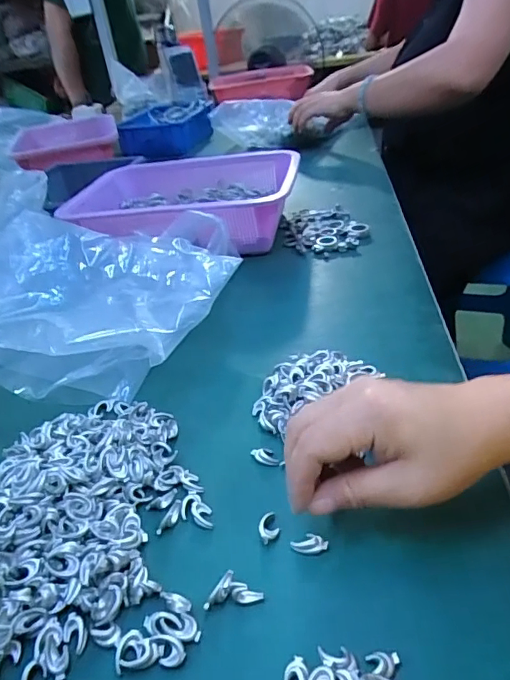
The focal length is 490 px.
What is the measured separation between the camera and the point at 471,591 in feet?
0.86

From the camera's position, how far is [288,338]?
18.62 inches

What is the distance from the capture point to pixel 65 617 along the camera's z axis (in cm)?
26.8

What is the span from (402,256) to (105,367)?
0.36 m

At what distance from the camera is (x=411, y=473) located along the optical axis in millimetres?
249

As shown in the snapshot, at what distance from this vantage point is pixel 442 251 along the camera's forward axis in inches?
41.04

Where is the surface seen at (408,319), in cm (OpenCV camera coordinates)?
(14.7, -2.0, 47.4)

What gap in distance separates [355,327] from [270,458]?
17.9 centimetres

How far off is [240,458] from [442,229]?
0.81 meters

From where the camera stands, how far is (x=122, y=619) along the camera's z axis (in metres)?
0.27

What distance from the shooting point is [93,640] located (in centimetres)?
26.0

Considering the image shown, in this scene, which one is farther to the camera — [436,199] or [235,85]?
[235,85]

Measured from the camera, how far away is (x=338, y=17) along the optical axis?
194.3 centimetres

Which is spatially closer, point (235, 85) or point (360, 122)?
point (360, 122)

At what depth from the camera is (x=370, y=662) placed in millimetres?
234

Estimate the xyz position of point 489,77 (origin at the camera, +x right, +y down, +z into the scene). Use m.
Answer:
(0.368, -0.412, 0.777)

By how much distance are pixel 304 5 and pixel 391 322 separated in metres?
1.88

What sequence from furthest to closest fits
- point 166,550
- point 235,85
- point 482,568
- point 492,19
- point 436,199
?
1. point 235,85
2. point 436,199
3. point 492,19
4. point 166,550
5. point 482,568

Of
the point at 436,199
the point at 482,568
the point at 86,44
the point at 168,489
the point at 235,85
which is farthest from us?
the point at 86,44

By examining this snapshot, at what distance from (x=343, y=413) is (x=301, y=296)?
11.57 inches

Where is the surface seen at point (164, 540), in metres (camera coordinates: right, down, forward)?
(-0.056, 0.124, 0.306)

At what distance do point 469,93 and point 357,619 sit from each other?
2.644 ft
